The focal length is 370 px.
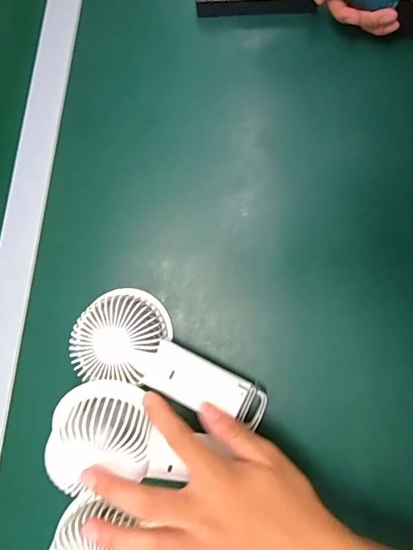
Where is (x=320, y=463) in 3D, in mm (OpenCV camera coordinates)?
(104, 162, 360)

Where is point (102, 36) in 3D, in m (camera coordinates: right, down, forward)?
(-0.131, -0.302, 0.425)

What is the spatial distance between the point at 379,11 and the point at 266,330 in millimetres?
336

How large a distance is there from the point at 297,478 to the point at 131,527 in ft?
0.400

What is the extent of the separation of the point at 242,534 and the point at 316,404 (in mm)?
121

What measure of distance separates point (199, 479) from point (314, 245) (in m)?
0.218

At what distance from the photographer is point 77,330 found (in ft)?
1.130

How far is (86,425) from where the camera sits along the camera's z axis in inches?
12.68

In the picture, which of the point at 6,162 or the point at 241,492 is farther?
the point at 6,162

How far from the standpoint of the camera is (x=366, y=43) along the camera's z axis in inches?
14.15

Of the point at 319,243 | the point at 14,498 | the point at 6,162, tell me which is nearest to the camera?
the point at 319,243

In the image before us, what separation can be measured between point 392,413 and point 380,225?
173 millimetres

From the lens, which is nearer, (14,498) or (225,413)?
(225,413)

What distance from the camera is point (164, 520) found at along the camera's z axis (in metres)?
0.298

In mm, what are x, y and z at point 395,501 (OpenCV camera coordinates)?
(167, 191, 353)

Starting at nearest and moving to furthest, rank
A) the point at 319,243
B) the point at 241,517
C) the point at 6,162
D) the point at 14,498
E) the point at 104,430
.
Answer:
the point at 241,517 < the point at 104,430 < the point at 319,243 < the point at 14,498 < the point at 6,162

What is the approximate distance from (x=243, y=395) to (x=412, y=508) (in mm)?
177

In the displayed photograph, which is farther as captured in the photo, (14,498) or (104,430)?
(14,498)

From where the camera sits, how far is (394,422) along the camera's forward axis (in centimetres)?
35.6

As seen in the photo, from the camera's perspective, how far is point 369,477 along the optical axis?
35.6 cm

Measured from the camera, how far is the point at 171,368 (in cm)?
34.1

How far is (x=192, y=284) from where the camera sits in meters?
0.374

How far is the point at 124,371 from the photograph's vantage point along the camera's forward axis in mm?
338
